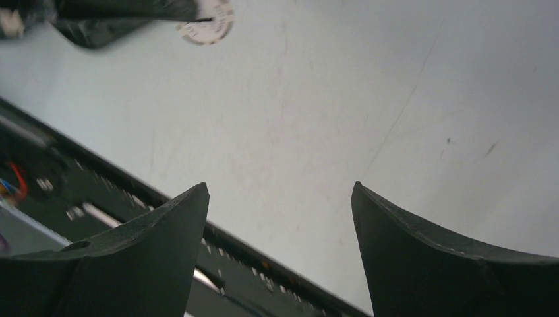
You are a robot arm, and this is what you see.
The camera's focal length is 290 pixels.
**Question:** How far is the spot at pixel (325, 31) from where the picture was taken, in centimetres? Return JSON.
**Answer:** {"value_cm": 33.2}

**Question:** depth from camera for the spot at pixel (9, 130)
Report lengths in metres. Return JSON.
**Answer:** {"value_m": 0.388}

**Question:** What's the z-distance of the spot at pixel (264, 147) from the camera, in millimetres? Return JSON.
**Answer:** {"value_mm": 366}

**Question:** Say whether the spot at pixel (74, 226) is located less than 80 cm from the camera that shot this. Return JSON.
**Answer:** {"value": true}

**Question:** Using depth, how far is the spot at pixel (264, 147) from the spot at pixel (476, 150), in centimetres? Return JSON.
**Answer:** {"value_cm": 25.6}

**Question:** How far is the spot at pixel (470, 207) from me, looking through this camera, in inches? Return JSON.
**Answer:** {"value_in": 13.7}

